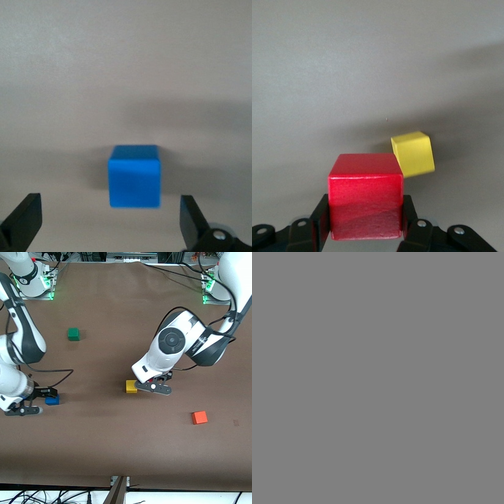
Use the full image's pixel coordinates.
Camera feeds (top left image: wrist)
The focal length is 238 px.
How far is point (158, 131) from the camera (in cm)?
26.6
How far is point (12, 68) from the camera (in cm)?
26.4
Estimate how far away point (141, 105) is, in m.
0.26
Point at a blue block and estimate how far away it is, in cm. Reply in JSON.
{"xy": [135, 176], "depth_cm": 22.2}
